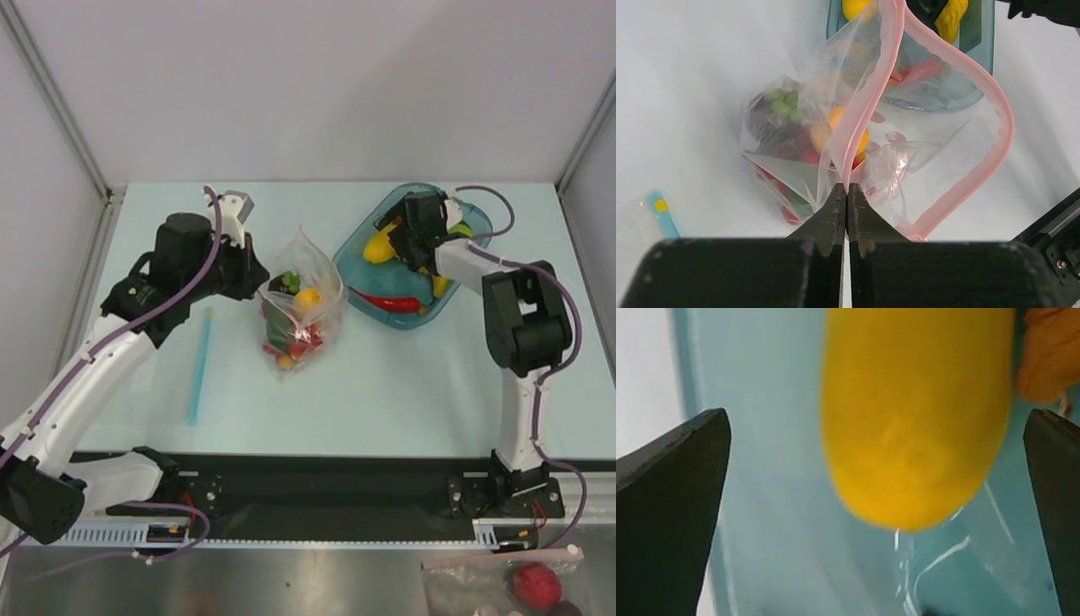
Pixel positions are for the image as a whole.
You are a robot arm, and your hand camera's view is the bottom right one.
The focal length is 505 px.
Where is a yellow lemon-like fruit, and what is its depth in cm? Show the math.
Position in the image: (919, 346)
Opposite edges: (824, 341), (1011, 351)
Size in pixels = sqrt((1011 - 824)^2 + (351 - 341)^2) = 187 px
Physical size: about 5.4 cm
Depth = focal length * physical size / size in pixels = 505 * 5.4 / 187 = 14.6 cm
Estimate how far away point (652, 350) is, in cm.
37.7
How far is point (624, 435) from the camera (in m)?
0.437
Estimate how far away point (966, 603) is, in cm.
23.1
